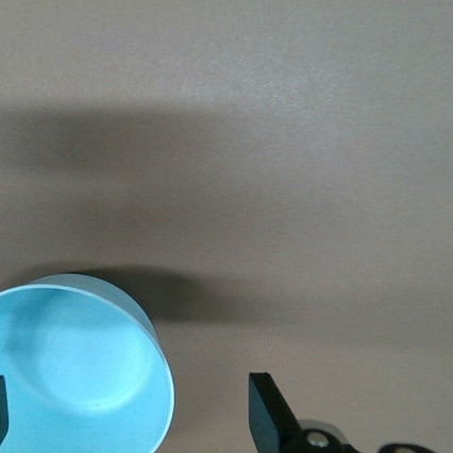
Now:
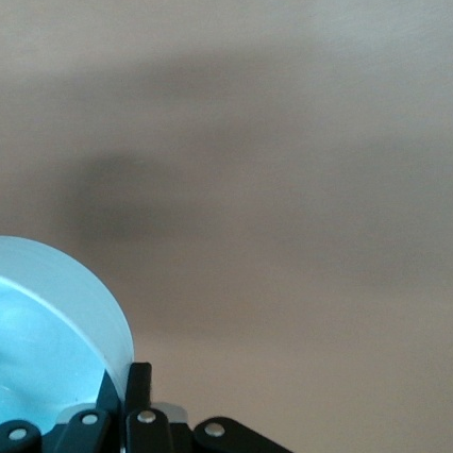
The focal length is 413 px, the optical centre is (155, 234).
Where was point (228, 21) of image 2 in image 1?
out of view
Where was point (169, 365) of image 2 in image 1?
out of view
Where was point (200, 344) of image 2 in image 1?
out of view
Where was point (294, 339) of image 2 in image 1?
out of view
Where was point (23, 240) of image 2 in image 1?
moved
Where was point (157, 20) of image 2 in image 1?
out of view
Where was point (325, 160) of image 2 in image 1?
out of view
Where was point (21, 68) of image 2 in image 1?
out of view
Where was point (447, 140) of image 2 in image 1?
out of view
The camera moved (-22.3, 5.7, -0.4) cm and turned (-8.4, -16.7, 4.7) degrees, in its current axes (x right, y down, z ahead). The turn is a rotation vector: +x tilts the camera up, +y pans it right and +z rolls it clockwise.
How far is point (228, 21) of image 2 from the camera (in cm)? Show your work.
Match in image 1: out of view, so can't triangulate
Depth by eye ≈ 28.5 cm
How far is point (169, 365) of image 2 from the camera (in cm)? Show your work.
Match in image 1: out of view, so can't triangulate
Depth by eye ≈ 42.5 cm
